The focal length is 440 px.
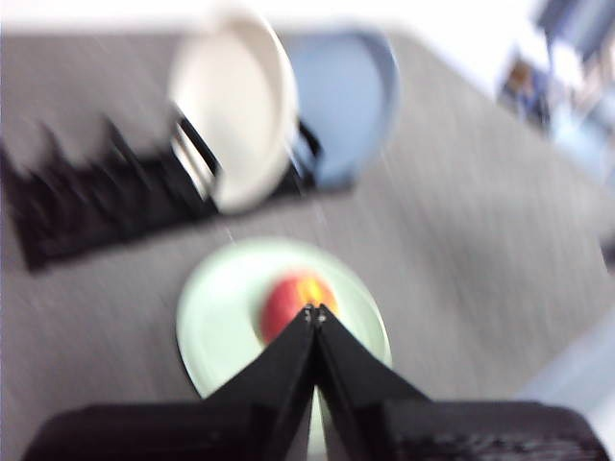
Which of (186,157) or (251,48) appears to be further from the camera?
(186,157)

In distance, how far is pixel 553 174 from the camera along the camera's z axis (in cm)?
80.1

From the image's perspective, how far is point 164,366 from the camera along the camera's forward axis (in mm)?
382

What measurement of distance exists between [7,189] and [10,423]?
0.781 ft

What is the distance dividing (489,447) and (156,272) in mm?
431

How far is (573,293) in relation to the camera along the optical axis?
1.945ft

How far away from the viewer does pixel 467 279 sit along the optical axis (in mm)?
557

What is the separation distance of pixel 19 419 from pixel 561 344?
55.2 centimetres

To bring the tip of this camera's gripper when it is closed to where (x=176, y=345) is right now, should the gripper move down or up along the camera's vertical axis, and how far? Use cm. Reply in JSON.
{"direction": "down", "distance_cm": 7.7}

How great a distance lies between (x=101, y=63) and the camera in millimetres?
662

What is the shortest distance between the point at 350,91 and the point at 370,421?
54.7 cm

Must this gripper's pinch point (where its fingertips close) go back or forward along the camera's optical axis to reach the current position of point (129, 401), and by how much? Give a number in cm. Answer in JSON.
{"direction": "forward", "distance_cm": 22.2}

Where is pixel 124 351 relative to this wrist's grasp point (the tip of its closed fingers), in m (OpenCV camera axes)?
(-0.165, 0.078, 0.248)

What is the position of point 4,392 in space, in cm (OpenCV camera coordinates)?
(-23.9, 12.4, 33.5)

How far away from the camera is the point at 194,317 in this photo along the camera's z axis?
15.81 inches

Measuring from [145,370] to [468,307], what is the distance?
36.2cm

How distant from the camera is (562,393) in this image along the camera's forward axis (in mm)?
477

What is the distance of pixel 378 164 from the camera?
67.8 cm

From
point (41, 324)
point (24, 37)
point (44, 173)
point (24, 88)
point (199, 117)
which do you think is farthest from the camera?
point (24, 37)

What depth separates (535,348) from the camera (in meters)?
0.51

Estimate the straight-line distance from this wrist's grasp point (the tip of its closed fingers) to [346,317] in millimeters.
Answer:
329

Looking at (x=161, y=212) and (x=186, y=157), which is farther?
(x=186, y=157)

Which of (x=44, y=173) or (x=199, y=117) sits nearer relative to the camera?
(x=44, y=173)

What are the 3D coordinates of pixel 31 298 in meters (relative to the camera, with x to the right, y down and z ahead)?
(-0.252, 0.060, 0.391)

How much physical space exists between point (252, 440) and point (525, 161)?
861 millimetres

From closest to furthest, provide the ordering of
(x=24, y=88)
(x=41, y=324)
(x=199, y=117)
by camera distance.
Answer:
(x=41, y=324)
(x=199, y=117)
(x=24, y=88)

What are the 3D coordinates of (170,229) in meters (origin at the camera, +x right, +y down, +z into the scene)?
(-0.158, -0.002, 0.478)
